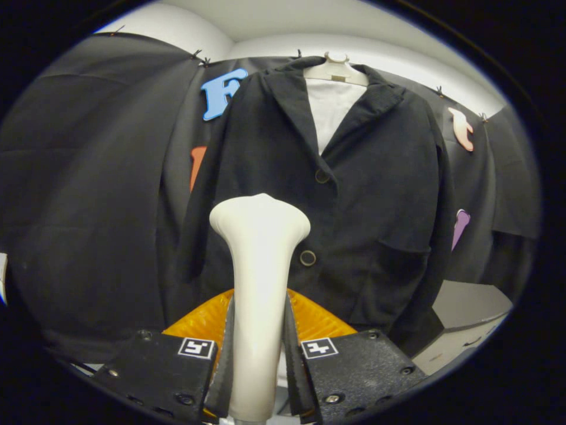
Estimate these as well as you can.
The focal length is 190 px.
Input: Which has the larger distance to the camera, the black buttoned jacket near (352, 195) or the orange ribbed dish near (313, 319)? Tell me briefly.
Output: The farther one is the black buttoned jacket.
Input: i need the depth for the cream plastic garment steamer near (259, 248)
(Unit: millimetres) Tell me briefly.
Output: Depth: 122 mm.
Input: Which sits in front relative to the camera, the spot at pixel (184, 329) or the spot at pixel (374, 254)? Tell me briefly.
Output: Looks like the spot at pixel (184, 329).
